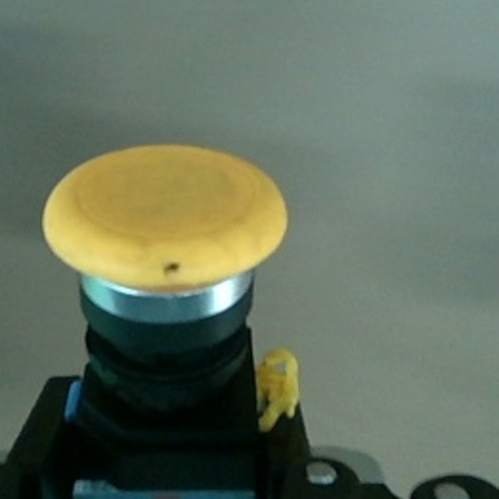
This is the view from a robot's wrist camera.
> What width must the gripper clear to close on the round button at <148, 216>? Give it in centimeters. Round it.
4 centimeters
